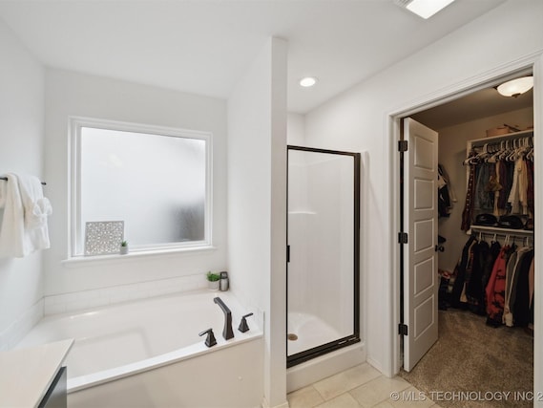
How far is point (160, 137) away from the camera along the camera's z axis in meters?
2.19

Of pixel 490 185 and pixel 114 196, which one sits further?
pixel 490 185

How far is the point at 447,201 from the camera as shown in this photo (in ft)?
11.0

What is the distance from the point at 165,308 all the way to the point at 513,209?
3.76 meters

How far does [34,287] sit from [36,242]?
1.71 ft

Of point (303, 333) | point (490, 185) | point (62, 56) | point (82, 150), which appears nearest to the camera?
point (62, 56)

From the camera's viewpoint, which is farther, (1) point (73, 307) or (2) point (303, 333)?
(2) point (303, 333)

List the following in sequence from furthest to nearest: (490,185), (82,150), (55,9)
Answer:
(490,185) → (82,150) → (55,9)

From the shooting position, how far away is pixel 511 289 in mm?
2577

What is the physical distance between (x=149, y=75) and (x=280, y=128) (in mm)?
1300

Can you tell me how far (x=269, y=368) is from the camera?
1.51 m

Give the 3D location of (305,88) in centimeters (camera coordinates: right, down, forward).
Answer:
(31, -106, 216)

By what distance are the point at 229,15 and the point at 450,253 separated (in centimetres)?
392

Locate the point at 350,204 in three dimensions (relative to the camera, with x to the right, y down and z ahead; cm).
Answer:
(70, 1, 212)

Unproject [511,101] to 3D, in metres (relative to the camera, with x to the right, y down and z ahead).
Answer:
(2.59, -1.11, 2.68)

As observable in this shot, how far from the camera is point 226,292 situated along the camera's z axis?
2233 millimetres

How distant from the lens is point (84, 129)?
6.26 ft

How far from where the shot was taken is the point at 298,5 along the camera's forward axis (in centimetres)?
127

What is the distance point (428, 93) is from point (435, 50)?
10.5 inches

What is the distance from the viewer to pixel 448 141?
3.51m

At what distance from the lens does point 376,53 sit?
67.0 inches

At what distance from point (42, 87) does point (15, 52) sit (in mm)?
352

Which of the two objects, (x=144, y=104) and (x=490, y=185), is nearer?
(x=144, y=104)
